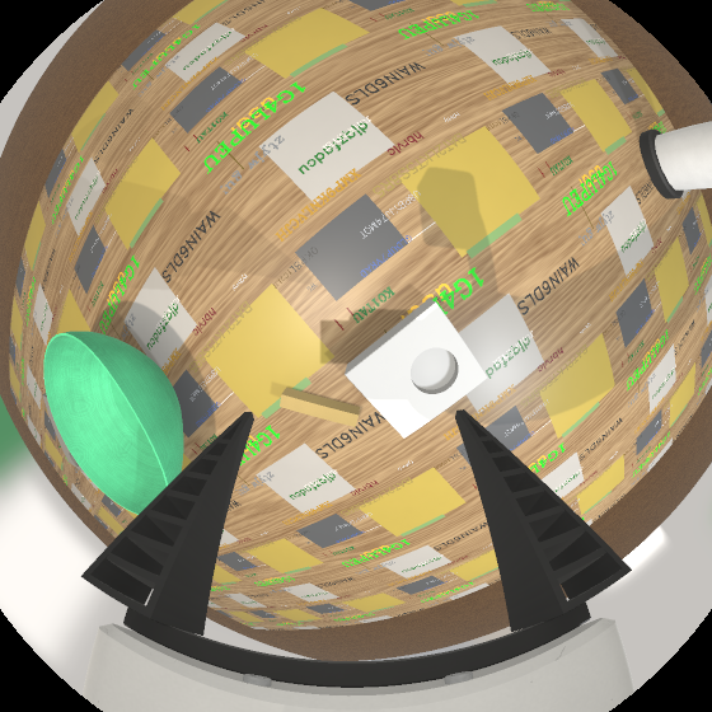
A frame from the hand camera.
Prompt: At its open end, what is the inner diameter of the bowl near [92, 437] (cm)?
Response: 19.1cm

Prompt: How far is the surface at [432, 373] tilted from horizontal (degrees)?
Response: 0°

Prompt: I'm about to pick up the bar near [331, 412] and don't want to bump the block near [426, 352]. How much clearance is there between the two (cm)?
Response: 1.7cm

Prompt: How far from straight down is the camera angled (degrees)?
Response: 18°

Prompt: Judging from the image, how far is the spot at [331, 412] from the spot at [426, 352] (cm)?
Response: 8.6cm

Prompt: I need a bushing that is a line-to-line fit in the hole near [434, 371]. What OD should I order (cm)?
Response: 3.5cm

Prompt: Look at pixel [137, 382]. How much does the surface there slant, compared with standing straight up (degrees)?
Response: 16°

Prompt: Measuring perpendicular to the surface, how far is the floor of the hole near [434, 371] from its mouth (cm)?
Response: 0.8cm

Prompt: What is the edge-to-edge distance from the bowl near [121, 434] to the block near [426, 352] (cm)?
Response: 14.7cm

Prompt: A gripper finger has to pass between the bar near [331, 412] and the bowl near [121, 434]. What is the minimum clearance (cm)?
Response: 9.4cm

